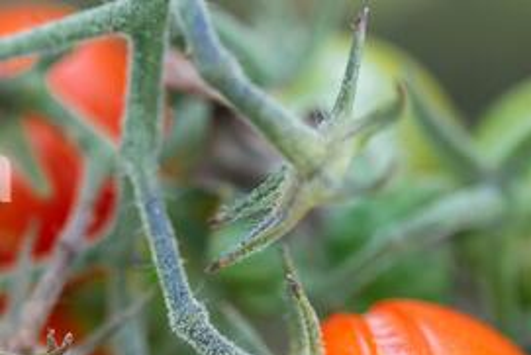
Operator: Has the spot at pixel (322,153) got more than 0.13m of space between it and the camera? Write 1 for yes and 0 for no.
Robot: 1
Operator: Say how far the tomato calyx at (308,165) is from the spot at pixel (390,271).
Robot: 0.068m
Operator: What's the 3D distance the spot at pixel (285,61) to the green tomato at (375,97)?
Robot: 0.014m
